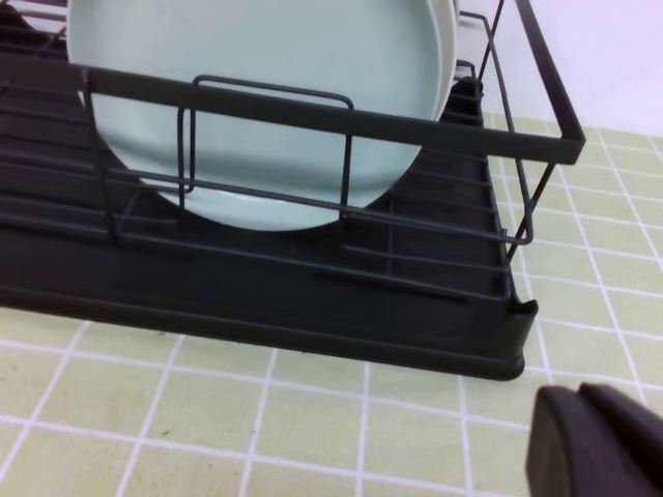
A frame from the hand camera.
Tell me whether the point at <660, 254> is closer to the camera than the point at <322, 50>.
Nope.

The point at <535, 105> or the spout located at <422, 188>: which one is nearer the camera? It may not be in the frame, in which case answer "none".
none

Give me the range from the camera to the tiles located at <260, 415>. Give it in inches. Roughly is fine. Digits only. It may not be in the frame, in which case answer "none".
12

